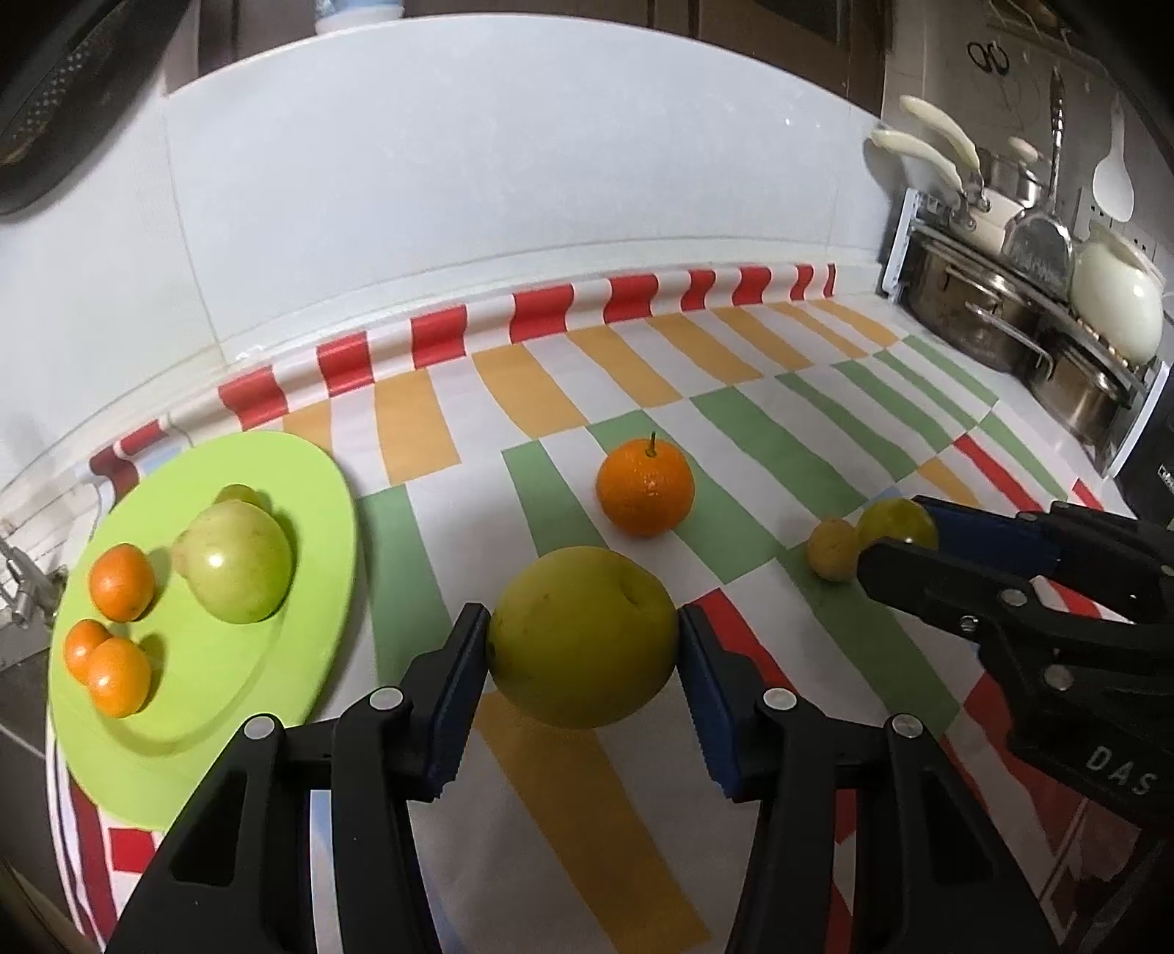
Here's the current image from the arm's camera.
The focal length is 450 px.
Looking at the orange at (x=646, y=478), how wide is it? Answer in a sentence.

The true width of the orange at (x=646, y=478) is 1.6 in.

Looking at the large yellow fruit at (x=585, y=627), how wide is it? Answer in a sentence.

The true width of the large yellow fruit at (x=585, y=627) is 1.8 in.

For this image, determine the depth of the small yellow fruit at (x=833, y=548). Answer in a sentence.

The small yellow fruit at (x=833, y=548) has a depth from the camera of 6.3 in.

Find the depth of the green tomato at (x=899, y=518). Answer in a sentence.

Seen from the camera, the green tomato at (x=899, y=518) lies at a depth of 4.2 in.

